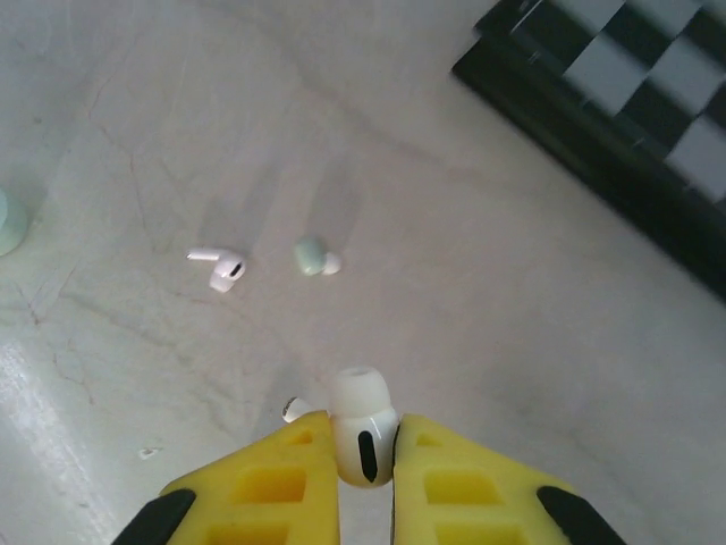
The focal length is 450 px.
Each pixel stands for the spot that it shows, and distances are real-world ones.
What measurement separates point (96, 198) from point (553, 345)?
0.278 meters

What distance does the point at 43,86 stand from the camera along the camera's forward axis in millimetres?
256

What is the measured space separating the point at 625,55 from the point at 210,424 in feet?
1.071

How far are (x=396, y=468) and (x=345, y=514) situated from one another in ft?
0.613

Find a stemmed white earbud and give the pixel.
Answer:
(217, 269)

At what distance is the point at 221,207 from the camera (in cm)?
25.6

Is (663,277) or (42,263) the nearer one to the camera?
(42,263)

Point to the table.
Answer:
(477, 294)

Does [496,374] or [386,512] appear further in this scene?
[496,374]

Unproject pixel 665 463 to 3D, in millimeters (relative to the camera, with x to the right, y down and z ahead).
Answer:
(183, 113, 262)

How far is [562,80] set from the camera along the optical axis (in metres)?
0.263

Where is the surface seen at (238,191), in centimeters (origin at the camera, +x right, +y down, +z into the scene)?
(-6.9, -4.8, 26.0)

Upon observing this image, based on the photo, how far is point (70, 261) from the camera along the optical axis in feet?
0.778

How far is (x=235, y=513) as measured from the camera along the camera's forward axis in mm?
59

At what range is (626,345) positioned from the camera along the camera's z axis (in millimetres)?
276

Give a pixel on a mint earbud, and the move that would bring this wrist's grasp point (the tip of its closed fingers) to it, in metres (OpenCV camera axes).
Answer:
[311, 253], offset (-0.027, -0.046, 0.154)

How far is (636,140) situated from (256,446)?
282 mm

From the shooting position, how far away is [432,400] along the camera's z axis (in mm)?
250

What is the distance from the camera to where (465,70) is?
296 mm

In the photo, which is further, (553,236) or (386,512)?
(553,236)
